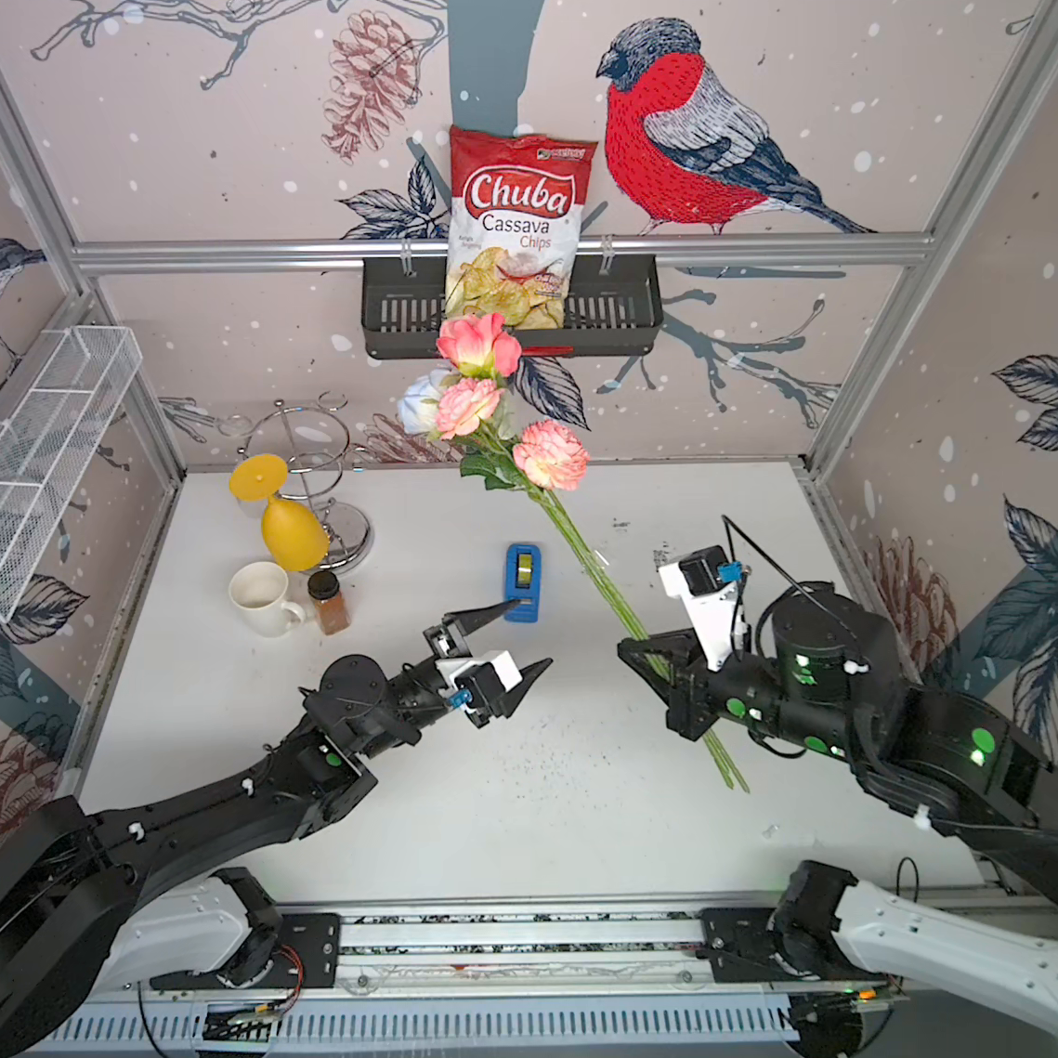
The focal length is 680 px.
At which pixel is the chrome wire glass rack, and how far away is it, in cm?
(311, 440), 123.4 cm
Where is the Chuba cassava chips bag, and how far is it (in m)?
(513, 234), 0.857 m
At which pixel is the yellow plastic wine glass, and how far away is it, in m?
(293, 536), 0.921 m
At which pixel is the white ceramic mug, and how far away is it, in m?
(258, 587), 0.989 m
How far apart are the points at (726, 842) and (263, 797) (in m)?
0.587
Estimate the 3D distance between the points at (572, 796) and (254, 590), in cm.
52.4
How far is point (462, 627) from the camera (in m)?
0.646
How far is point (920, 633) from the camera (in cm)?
101.0
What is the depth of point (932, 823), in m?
0.426
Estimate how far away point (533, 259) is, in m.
0.875
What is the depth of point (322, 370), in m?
1.134
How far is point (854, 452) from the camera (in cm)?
118.3
